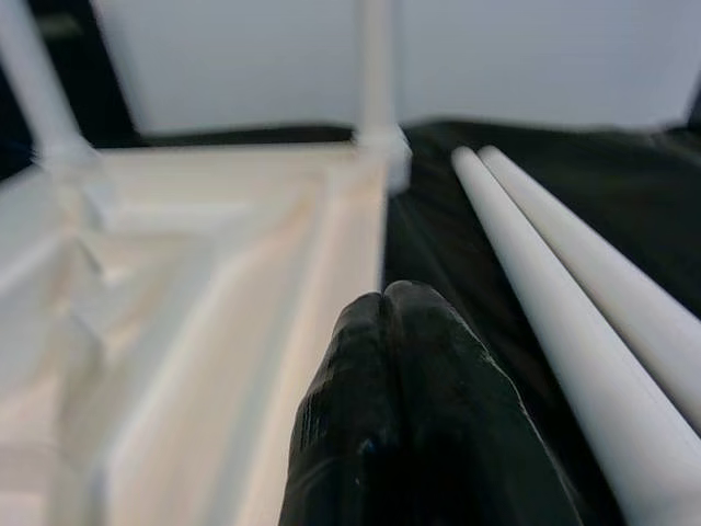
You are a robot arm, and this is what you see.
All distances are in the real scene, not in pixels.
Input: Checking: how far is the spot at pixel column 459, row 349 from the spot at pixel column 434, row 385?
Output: 0.8cm.
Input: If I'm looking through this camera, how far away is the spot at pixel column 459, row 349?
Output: 6.6cm.
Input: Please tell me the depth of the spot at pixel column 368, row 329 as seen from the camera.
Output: 7.3cm.
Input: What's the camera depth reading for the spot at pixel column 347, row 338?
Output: 7.1cm.
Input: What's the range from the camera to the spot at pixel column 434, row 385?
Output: 6.1cm.
